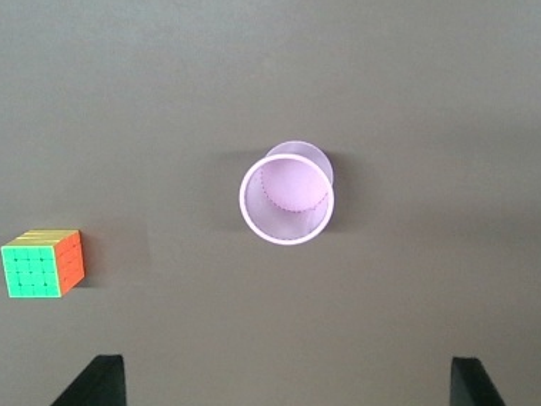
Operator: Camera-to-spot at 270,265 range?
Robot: 653 millimetres
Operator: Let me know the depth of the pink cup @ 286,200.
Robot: 619 millimetres
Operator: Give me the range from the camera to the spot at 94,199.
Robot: 662 millimetres
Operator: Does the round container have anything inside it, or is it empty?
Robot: It looks empty
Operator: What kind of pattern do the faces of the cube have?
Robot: Its faces are divided by thin lines into a grid of small squares.
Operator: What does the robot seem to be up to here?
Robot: Possibly getting ready to pick something up
